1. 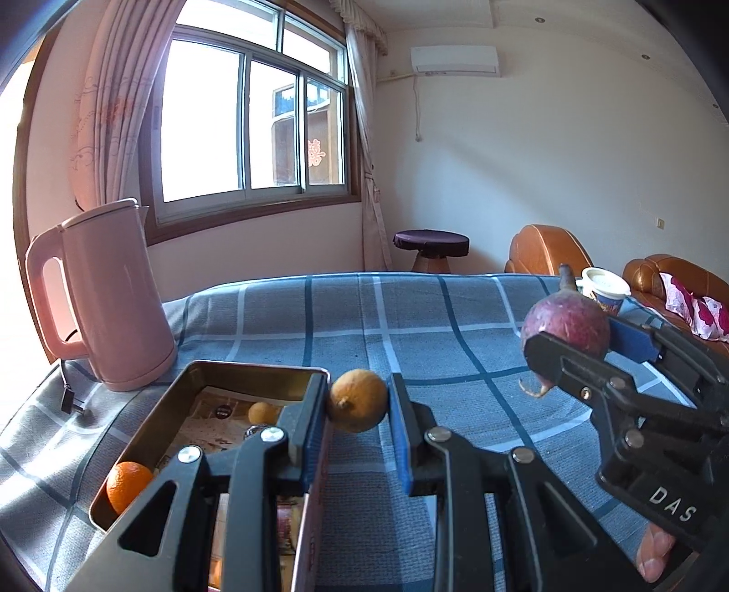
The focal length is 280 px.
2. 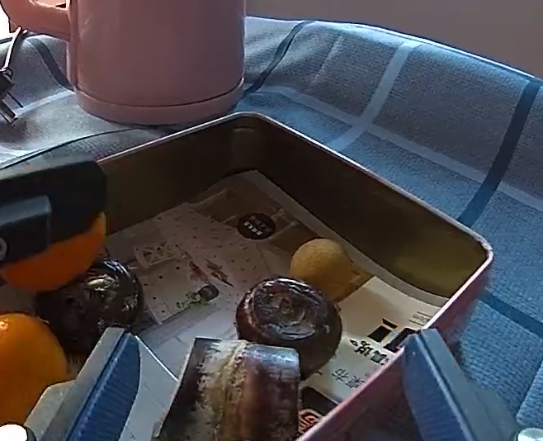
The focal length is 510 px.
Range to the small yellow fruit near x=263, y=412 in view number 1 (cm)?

21.9cm

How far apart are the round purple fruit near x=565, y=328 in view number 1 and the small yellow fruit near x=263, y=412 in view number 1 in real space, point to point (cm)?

22.5cm

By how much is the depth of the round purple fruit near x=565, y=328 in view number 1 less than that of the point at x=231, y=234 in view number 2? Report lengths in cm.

15.5cm

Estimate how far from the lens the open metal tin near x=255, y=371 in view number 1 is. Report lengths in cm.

24.8cm

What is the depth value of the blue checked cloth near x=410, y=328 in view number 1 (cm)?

38.3cm

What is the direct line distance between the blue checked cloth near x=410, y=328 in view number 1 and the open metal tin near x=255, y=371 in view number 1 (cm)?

22.0cm

